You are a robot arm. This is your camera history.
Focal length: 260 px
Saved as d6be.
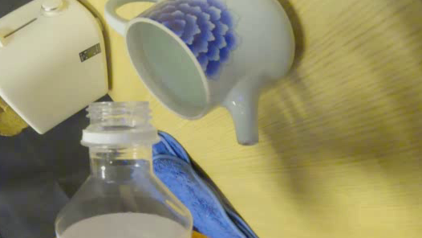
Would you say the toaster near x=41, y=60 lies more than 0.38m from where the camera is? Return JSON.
{"result": false}
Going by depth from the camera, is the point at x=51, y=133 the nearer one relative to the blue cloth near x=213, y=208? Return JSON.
{"result": false}
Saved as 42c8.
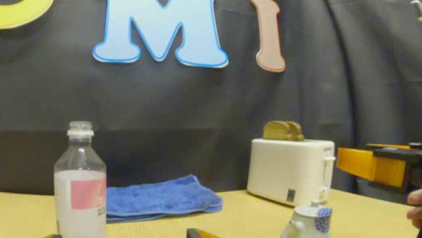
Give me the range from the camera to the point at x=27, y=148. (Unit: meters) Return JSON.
{"result_m": 0.488}
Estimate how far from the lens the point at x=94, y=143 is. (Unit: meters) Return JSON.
{"result_m": 0.557}
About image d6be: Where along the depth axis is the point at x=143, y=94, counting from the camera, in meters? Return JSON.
{"result_m": 0.343}
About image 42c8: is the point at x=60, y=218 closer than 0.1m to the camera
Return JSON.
{"result": false}
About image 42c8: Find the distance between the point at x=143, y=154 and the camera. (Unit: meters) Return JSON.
{"result_m": 0.618}
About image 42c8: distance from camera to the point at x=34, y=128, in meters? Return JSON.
{"result_m": 0.495}
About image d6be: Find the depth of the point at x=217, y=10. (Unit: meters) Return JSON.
{"result_m": 0.099}
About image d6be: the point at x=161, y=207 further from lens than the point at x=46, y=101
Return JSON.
{"result": false}
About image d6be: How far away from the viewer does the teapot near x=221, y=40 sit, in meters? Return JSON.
{"result_m": 0.097}
